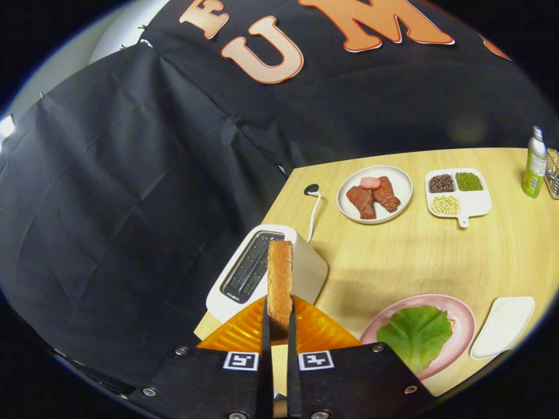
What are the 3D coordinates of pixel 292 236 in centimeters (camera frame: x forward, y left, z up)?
(32.1, -2.0, -4.9)

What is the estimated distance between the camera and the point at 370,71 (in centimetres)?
43.7

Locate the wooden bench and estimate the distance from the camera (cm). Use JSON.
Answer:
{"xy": [437, 256], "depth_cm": 29.3}

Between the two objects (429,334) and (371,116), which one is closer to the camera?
(429,334)

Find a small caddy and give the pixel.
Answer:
(555, 175)

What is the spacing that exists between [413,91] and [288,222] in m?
0.618

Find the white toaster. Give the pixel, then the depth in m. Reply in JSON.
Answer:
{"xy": [307, 270], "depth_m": 0.338}

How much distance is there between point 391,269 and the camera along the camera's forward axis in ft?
1.108

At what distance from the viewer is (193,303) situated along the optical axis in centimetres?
83.3

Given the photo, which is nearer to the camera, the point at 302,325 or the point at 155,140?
the point at 302,325

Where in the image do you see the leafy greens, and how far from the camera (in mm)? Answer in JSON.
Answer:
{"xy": [416, 334], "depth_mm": 201}

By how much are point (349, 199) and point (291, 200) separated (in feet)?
0.727

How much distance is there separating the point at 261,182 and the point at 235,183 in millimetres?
138

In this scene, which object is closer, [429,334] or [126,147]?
[429,334]

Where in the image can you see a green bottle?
(534,163)

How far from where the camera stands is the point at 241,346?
2.93 inches

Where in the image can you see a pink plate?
(459, 315)

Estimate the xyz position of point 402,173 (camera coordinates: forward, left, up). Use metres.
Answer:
(0.462, -0.320, 0.110)

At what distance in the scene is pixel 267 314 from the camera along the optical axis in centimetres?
11.0

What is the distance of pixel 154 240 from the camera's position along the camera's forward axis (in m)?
0.738

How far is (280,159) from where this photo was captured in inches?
40.65

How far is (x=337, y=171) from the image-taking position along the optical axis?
66.8 cm

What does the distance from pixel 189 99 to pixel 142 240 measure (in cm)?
75.6
